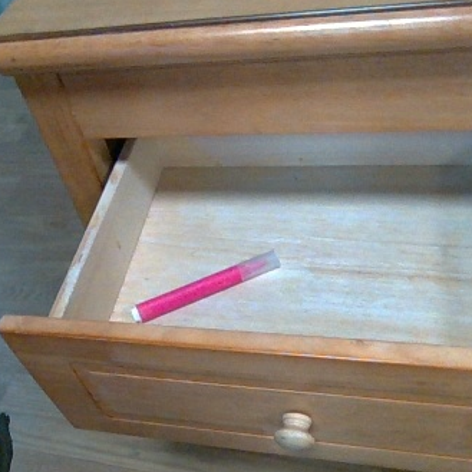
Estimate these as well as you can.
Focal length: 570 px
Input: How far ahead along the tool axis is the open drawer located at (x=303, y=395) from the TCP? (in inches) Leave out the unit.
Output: 7.4
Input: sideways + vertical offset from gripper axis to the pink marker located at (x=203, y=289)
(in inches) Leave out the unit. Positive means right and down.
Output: (0.1, 6.3)
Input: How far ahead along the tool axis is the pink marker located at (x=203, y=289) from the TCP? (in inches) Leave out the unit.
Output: 13.3
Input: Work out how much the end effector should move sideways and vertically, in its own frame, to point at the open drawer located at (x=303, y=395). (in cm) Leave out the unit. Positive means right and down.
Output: (5.9, 14.9)
